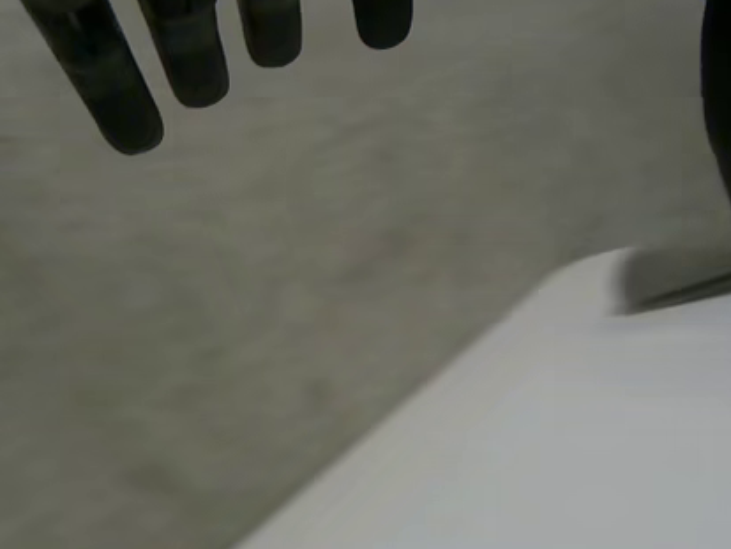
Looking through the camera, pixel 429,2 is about 917 mm away.
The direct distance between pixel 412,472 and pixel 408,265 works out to 291 mm.
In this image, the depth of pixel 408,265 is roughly 825 mm.
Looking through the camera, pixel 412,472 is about 600 mm away.
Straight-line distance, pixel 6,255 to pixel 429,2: 606 mm.
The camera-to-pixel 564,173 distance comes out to 1009 mm.
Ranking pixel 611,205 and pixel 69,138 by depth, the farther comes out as pixel 611,205.
